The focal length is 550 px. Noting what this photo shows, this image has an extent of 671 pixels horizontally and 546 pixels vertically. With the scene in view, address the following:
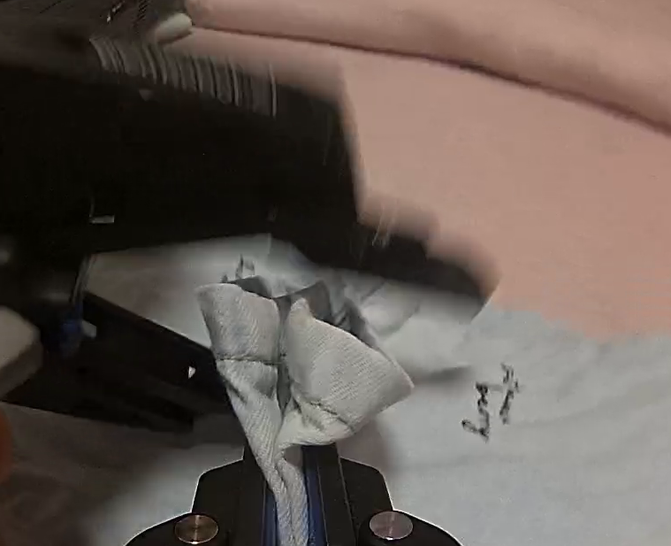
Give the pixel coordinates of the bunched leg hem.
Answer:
(297, 373)

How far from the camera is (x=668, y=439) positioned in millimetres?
161

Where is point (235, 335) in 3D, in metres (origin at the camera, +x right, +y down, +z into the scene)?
(-0.021, 0.013, 0.113)

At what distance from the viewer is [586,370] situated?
0.182 meters

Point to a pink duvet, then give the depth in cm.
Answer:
[465,2], 49.2 cm

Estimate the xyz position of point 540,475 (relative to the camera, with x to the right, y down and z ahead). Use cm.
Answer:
(6.6, 6.3, 15.6)

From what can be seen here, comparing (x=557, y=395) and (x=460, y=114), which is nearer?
(x=557, y=395)

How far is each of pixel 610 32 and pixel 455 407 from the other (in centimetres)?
46.5

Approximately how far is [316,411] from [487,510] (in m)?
0.075

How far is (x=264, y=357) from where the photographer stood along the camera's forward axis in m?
0.114

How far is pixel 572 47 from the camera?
45.8 cm

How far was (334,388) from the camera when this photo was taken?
107mm

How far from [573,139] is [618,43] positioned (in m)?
0.140

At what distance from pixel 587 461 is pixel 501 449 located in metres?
0.031

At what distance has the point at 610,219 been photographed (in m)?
0.326

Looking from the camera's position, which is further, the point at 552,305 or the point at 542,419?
the point at 552,305

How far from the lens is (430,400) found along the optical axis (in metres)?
0.170

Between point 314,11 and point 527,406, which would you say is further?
point 314,11

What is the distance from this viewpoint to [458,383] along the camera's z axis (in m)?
0.176
